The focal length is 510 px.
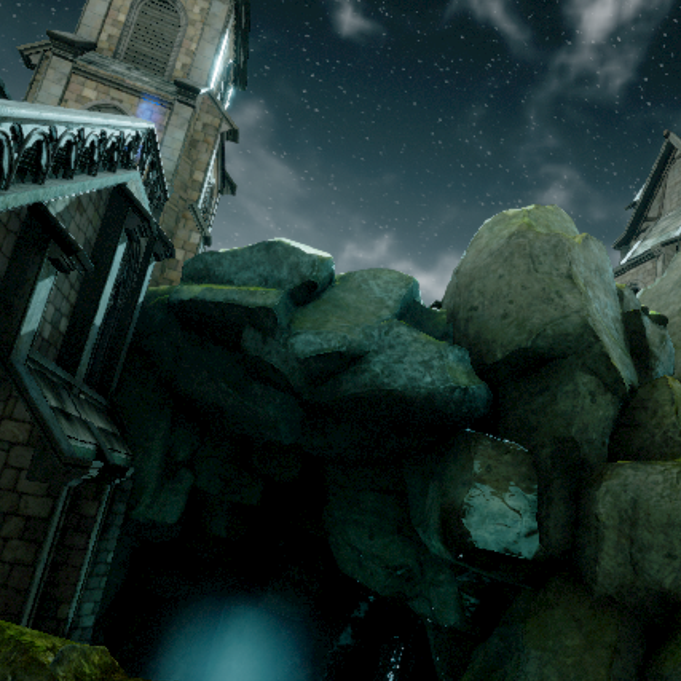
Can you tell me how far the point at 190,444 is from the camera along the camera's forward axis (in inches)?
625

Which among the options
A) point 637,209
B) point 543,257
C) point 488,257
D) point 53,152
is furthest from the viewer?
point 637,209

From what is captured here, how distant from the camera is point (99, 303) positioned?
11731 mm

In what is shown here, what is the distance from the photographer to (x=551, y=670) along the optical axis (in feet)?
29.4

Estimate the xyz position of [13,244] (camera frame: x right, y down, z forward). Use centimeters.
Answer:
(-488, -136, 858)

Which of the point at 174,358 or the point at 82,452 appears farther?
the point at 174,358

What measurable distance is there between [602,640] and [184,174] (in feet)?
66.8

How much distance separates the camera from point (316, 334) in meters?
13.2

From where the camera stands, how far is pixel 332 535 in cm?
1680

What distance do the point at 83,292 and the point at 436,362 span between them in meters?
7.92

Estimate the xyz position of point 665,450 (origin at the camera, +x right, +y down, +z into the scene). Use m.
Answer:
(7.26, 2.45, 10.43)

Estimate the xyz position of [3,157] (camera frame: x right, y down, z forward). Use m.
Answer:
(-4.41, -2.35, 7.71)

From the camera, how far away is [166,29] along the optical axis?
23.1 m

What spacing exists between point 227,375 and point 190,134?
11.8m

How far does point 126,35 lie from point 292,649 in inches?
1056

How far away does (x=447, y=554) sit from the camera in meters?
11.8

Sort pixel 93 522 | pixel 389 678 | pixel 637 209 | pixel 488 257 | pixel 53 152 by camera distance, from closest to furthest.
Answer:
pixel 53 152 < pixel 93 522 < pixel 488 257 < pixel 389 678 < pixel 637 209

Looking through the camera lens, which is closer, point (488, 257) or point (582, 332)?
point (582, 332)

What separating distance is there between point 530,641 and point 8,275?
11.5 metres

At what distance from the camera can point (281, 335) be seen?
43.7 ft

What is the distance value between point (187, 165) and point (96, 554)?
1444cm

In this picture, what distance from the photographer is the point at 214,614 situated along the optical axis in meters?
21.9

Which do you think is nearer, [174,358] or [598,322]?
[598,322]
